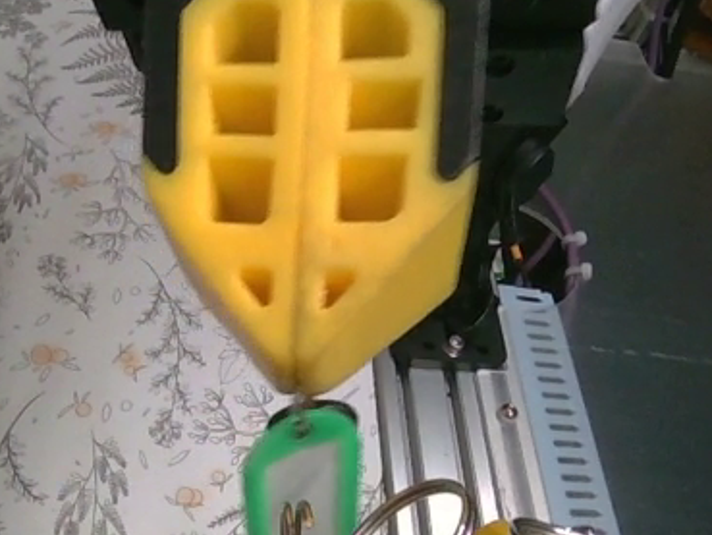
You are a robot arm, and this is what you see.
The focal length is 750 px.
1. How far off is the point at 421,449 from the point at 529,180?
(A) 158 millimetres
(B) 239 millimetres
A
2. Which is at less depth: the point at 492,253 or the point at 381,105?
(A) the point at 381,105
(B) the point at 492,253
A
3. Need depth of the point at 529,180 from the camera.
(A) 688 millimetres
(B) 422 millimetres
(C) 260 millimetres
B
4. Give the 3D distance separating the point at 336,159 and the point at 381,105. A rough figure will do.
12 millimetres
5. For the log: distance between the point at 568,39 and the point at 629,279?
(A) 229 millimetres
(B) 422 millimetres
B
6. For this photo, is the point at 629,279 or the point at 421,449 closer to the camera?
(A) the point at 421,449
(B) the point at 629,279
A
